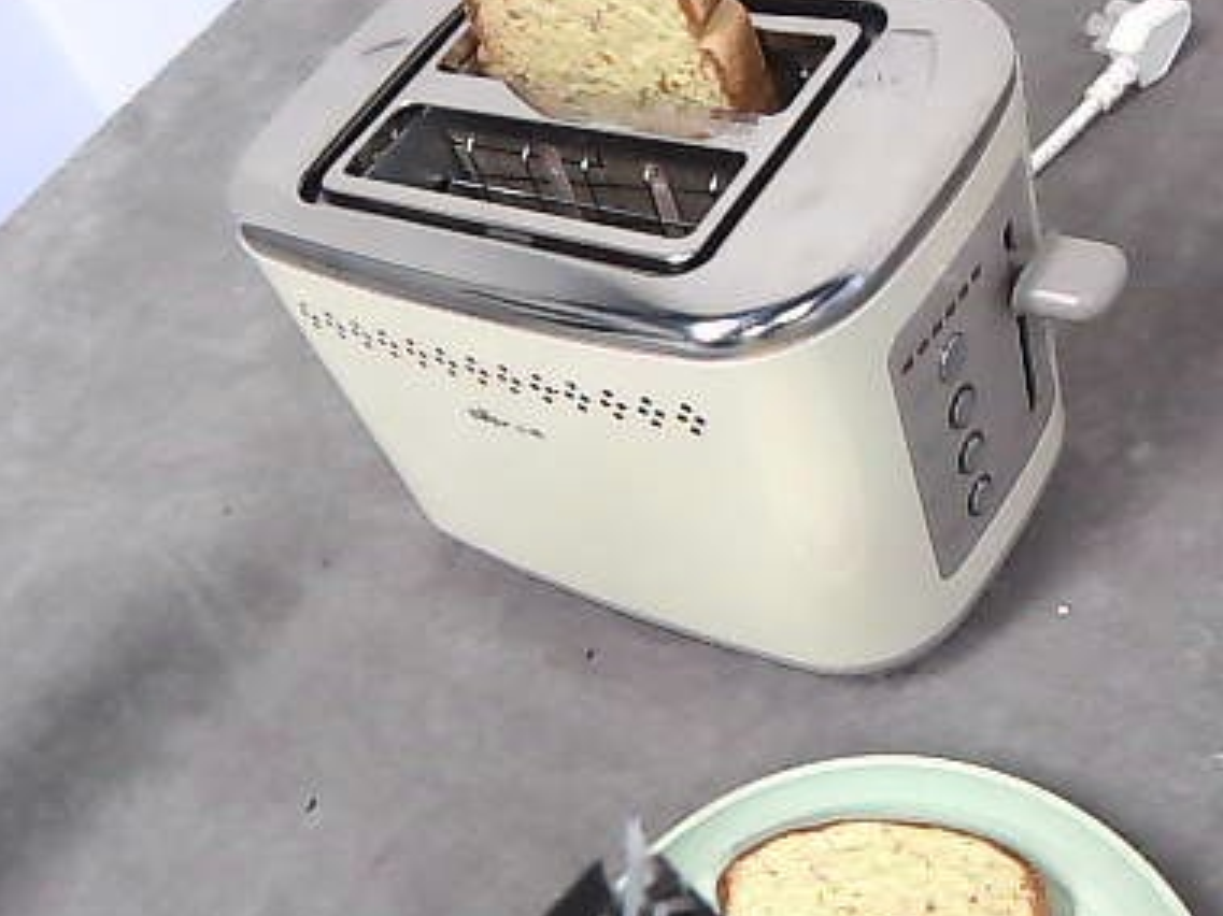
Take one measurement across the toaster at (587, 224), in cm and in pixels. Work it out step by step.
True size ≈ 29.3 cm
Edges: (280, 109), (1059, 401)
Size in the image = √((1059 - 280)² + (401 - 109)²) = 832 px
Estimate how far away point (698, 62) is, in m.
0.448
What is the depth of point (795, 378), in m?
0.393
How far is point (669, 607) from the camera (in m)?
0.529
